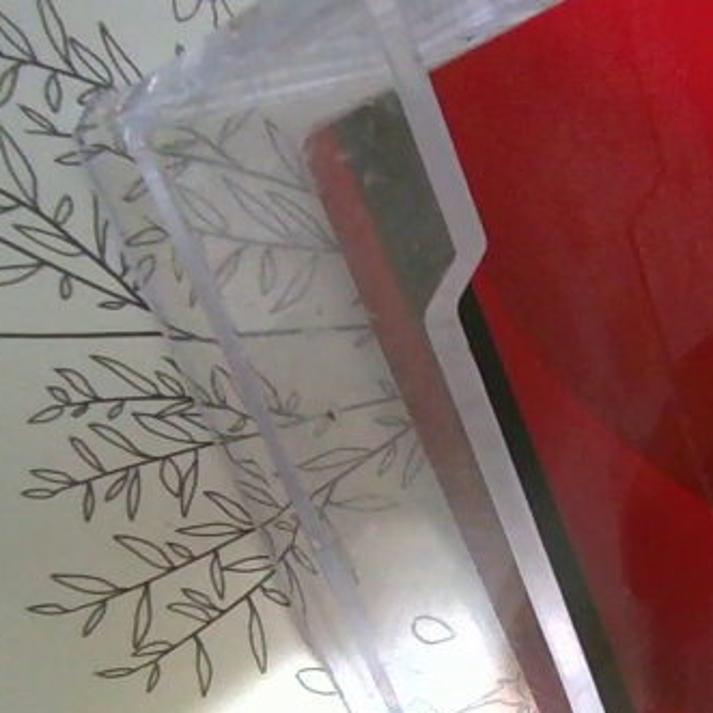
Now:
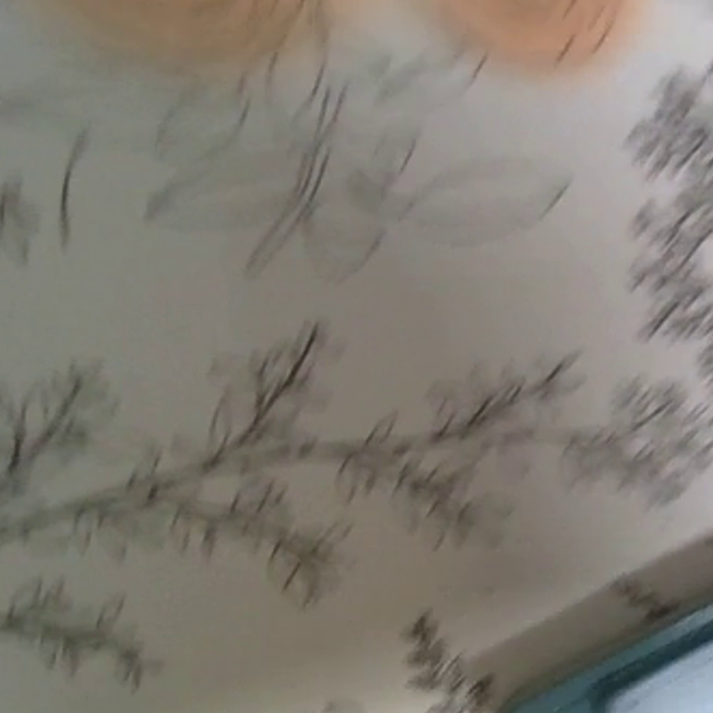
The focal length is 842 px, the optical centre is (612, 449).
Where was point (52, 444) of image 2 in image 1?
out of view
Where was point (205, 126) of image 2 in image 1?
out of view
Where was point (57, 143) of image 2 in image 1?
out of view
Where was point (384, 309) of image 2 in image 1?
out of view
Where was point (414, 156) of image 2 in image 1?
out of view
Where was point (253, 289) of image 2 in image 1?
out of view
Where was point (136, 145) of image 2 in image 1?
out of view
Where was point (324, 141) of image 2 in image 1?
out of view
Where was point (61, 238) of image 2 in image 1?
out of view
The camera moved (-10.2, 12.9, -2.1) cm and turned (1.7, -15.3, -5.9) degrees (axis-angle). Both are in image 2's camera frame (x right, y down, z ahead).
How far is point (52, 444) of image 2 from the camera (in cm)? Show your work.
In image 1: out of view, so can't triangulate
Estimated depth ≈ 9.7 cm
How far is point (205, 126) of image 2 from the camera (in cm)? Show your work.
In image 1: out of view, so can't triangulate
Estimated depth ≈ 9.8 cm
